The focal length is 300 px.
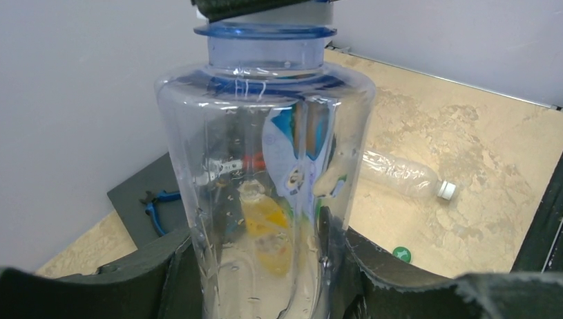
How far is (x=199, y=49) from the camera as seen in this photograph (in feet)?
2.278

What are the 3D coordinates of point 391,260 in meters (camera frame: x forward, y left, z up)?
(0.080, -0.030, -0.028)

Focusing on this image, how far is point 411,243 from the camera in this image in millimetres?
515

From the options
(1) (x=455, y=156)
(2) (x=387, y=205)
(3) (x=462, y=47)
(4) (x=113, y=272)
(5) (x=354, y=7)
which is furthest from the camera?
(5) (x=354, y=7)

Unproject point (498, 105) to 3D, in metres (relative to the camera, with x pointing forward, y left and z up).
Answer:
(0.691, -0.514, 0.127)

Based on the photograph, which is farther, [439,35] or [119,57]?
[439,35]

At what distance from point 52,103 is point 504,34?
953 mm

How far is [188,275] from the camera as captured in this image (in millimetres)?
86

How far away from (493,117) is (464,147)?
123mm

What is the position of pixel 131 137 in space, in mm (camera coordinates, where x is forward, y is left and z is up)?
(661, 331, 49)

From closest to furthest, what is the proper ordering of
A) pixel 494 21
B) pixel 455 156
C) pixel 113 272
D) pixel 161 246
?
pixel 113 272 → pixel 161 246 → pixel 455 156 → pixel 494 21

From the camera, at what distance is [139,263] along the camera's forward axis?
7.7 centimetres

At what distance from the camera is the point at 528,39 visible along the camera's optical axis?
25.48 inches

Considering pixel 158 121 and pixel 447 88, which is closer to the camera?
pixel 158 121

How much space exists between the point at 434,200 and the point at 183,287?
0.579 m

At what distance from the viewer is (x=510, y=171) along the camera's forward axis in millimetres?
572

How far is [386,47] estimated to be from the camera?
2.977 feet

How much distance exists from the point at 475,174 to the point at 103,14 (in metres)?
0.762

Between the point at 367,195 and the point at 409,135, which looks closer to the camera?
the point at 367,195

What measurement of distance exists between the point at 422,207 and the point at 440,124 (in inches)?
9.30

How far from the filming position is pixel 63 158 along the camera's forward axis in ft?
1.900

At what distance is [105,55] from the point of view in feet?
1.841

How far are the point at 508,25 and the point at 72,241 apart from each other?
1081 mm
